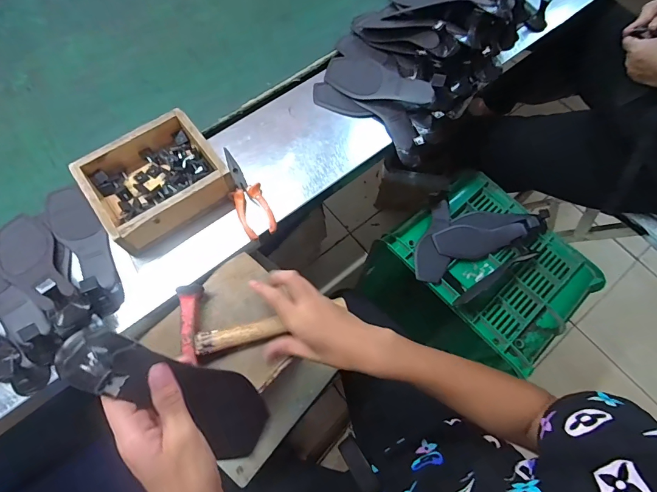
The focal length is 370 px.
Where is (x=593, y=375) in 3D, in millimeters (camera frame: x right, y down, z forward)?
(982, 479, 1384)

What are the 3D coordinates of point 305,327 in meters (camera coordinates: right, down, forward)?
(-0.026, 0.094, 0.431)

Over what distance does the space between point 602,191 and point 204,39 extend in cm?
95.9

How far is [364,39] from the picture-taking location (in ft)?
2.340

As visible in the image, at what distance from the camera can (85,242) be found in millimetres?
540

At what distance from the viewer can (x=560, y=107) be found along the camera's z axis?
1743mm

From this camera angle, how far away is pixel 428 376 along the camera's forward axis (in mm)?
427

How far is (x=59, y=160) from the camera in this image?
60.5 cm

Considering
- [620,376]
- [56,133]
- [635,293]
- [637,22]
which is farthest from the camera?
[635,293]

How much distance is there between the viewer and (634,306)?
59.56 inches

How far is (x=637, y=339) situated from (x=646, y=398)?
0.925ft

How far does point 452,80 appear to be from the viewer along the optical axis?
0.682 metres

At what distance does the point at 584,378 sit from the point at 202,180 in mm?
1552

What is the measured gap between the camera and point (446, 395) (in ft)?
1.410

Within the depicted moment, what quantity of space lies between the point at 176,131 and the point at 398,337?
1.483 ft

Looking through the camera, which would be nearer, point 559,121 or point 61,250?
point 61,250

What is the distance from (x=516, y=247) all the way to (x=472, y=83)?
35.6cm

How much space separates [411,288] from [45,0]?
1.094 m

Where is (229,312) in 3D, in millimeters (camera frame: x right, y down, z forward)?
(-129, 86, 483)

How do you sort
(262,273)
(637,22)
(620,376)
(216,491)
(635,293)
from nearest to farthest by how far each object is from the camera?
1. (216,491)
2. (262,273)
3. (637,22)
4. (620,376)
5. (635,293)

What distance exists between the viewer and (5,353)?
1.532ft

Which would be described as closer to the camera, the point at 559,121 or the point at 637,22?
the point at 637,22

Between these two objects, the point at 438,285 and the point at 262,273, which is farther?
the point at 438,285
